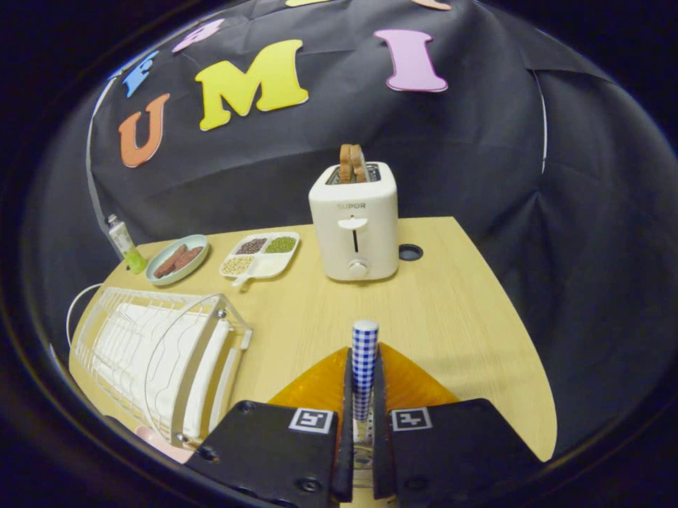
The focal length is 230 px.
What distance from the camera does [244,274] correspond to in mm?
401

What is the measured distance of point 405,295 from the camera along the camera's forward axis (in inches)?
12.57

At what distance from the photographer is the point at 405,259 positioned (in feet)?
1.281

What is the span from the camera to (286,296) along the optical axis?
1.162 ft

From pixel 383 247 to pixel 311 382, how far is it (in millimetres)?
239

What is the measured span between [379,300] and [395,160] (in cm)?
40.9

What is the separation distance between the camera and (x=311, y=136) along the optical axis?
1.633 ft

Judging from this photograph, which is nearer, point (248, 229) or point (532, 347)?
point (532, 347)

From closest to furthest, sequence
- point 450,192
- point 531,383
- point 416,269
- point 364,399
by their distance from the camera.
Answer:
point 364,399
point 531,383
point 416,269
point 450,192

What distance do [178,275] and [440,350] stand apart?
52.9cm

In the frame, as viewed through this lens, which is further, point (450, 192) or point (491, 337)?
point (450, 192)

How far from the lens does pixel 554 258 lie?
1.461 feet

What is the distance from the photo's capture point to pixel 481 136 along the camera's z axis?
434 millimetres

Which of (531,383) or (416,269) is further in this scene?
(416,269)

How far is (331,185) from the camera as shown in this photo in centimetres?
32.7

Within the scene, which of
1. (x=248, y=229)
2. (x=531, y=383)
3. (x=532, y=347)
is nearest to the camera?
(x=531, y=383)

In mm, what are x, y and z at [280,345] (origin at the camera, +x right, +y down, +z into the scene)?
(-82, 138, 274)

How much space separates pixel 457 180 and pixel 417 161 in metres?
0.126

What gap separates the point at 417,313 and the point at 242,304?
276 millimetres

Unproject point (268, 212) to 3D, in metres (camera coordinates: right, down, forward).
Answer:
(-0.207, -0.137, 0.629)

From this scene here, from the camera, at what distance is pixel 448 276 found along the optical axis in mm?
335

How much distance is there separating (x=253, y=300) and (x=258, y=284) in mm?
43

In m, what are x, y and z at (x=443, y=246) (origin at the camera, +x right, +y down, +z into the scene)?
(0.202, -0.018, 0.413)
